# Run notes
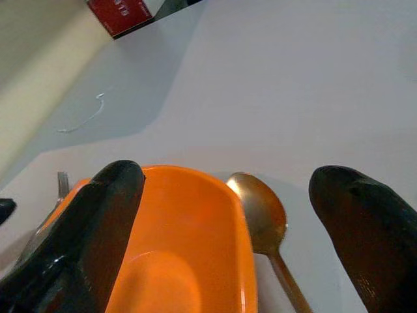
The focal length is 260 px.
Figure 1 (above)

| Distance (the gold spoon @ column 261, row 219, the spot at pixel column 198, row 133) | 12cm |
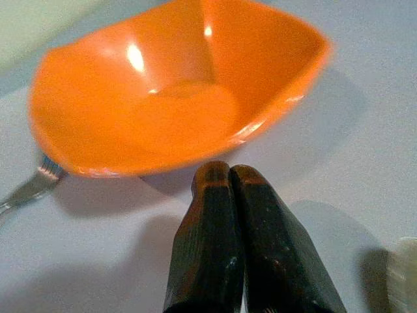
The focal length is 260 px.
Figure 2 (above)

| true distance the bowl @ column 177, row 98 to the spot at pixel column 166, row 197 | 10cm |
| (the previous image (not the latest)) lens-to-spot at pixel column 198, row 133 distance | 28cm |
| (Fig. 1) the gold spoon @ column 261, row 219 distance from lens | 18cm |
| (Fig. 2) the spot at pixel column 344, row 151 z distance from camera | 15cm |
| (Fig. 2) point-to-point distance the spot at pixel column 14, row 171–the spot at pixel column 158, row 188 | 11cm |
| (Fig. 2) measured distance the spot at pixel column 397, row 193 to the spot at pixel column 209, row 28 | 18cm |
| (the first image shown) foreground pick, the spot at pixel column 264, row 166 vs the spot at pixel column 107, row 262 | the spot at pixel column 107, row 262 |
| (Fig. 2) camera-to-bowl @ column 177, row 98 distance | 22cm |
